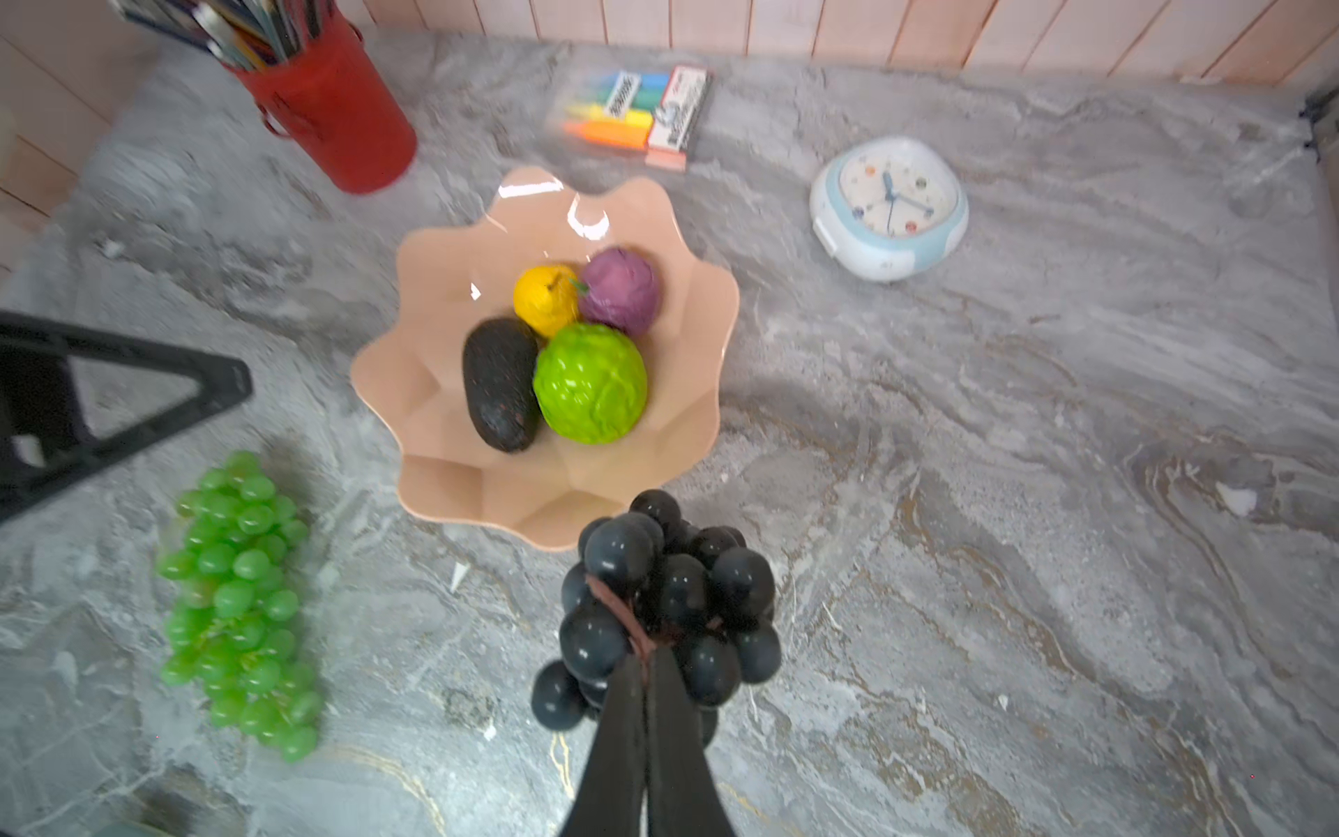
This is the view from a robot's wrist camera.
1. What is the larger object in real life, the bumpy lime-green ball at 588,370 or the white clock?
The white clock.
2. Seen in the photo, is the white clock positioned left or right of the bumpy lime-green ball at 588,370?
Right.
3. With the avocado as the reference, is the white clock to its left or right in the image?
Right.
4. Relative to where the avocado is in the frame, is the fruit bowl at 537,492 up or down?
Down.
5. Direction check: does moving the white clock to the fruit bowl at 537,492 mean going left or right in the image?
Left.
6. To place the white clock at the yellow ball at 546,298, which direction across the image would it travel, left or right?
Left.
